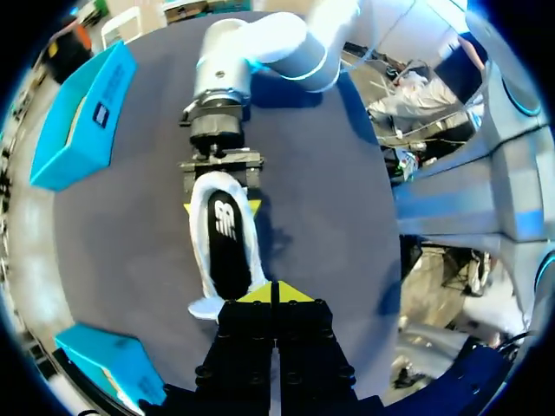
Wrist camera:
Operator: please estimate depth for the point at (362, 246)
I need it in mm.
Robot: 343
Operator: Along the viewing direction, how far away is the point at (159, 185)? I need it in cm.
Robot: 30.1
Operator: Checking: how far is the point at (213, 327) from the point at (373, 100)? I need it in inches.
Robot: 77.1
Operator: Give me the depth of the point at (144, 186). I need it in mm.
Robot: 296
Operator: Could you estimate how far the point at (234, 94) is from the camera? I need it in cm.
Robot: 22.7
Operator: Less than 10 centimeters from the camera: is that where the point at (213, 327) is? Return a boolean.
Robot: False
